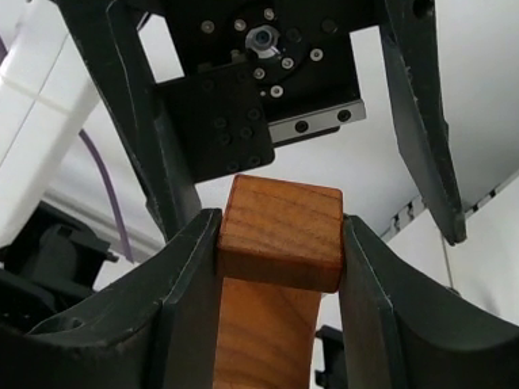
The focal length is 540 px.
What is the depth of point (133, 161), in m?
0.19
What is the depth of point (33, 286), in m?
0.36
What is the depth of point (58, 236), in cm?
39.7
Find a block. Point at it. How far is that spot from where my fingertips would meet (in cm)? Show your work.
Where the fingertips would meet: pixel (277, 226), depth ≈ 14.9 cm
Block: pixel (282, 227), depth ≈ 13.0 cm
Forward = object depth - fingertip depth = 13.0 - 14.9 = -1.9 cm
Right of the fingertips ≈ 0.2 cm
Down from the fingertips ≈ -0.3 cm
Distance = √(forward² + right² + down²) = √((-1.9)² + 0.2² + (-0.3)²) = 1.9 cm
